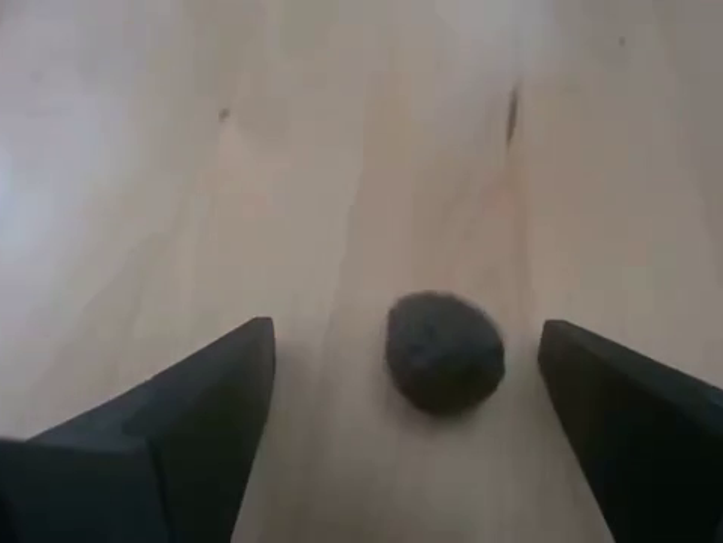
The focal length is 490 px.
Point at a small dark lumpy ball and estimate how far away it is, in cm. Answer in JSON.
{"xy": [445, 346], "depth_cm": 9.2}
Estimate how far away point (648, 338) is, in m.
0.109
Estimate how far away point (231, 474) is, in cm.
8.1
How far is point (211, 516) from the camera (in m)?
0.074
